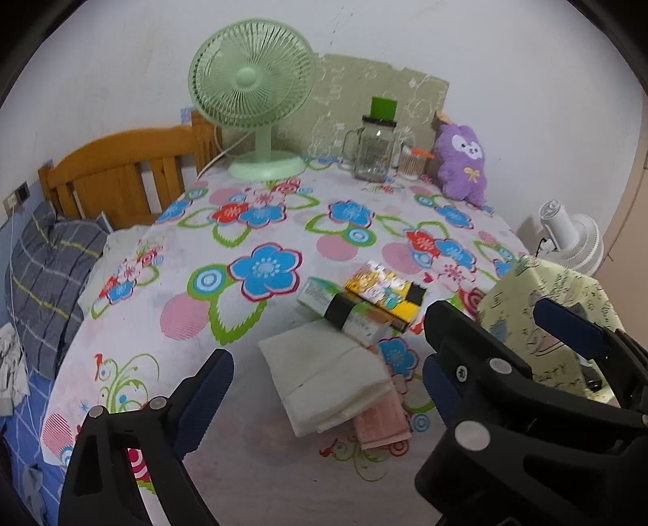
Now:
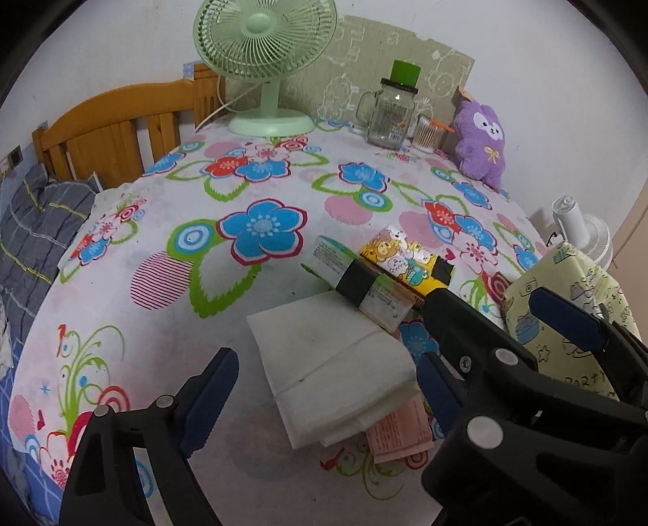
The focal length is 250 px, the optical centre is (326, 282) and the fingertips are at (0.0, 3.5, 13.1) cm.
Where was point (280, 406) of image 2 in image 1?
[286, 406]
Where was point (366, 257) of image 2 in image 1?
[349, 289]
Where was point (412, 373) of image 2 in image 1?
[382, 376]
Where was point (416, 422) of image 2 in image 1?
[394, 416]
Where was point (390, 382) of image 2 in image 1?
[365, 383]
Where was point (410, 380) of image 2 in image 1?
[382, 382]
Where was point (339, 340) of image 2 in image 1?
[327, 354]
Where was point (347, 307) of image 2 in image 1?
[333, 330]
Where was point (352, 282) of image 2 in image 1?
[335, 311]
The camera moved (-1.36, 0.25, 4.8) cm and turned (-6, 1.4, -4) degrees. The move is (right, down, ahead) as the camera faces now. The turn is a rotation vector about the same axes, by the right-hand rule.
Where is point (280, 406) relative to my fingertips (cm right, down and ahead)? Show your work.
In image 1: (286, 406)
Lens distortion: too large to triangulate
Estimated depth: about 11.1 cm
Right of the camera: about -2.3 cm
Down from the camera: about 6.1 cm
Offset = (right, down, depth) - fingertips = (-2.3, 6.1, 11.1) - (0.0, 3.5, 13.1) = (-2.3, 2.6, -2.0) cm
Between the fingers? no
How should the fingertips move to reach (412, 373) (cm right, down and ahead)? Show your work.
In image 1: (382, 376)
Lens distortion: small
With the camera's turn undone = (382, 376) rotated by (6, -1.4, 4) degrees = (368, 350)
Disparity in x = 368 - 412 = -44 px
Pixels from centre = 368 - 326 = 42 px
Depth = (focal length * move right - pixels from centre * move ahead) / disparity = (250 * (-1.36) - 42 * 4.8) / (-44) = (-340 - 201.6) / (-44) = -541.6 / (-44) = 12.3 cm
Right of the camera: about 4.6 cm
Down from the camera: about 4.9 cm
Offset = (right, down, depth) - fingertips = (4.6, 4.9, 12.3) - (0.0, 3.5, 13.1) = (4.6, 1.4, -0.8) cm
Between the fingers? maybe
